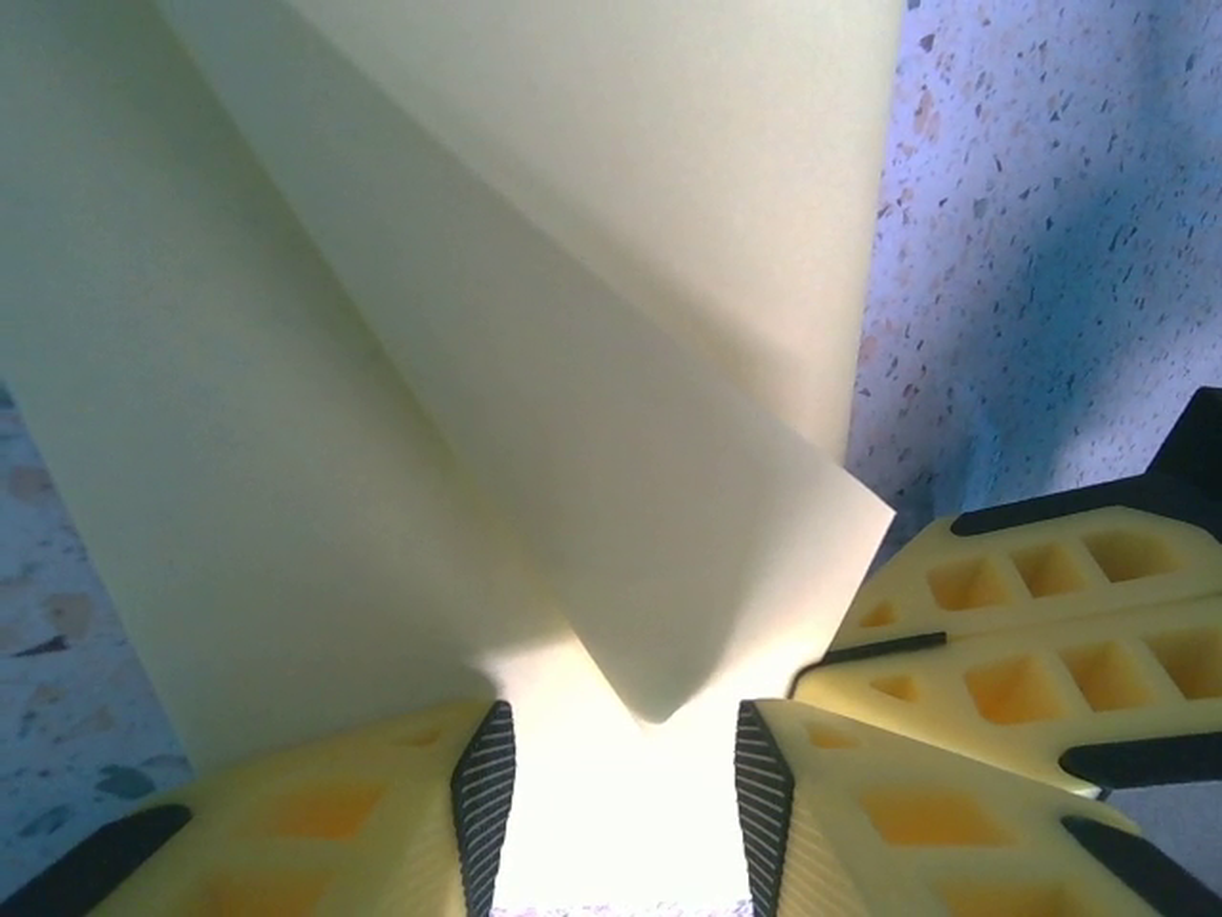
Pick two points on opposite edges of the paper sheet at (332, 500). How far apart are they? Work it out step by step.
True span ≈ 5.7 cm
Opposite edges: (165, 702), (551, 238)
Span in the image = √((551 − 165)² + (702 − 238)²) = 604 px
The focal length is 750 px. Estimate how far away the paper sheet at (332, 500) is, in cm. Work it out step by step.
Depth = focal length × true span / span in the image = 750 × 5.7 / 604 = 7.1 cm
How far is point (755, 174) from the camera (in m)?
0.09
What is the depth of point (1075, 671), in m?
0.10
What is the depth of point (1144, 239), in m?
0.17
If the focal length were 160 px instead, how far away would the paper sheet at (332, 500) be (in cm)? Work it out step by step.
Depth = focal length × true span / span in the image = 160 × 5.7 / 604 = 1.5 cm
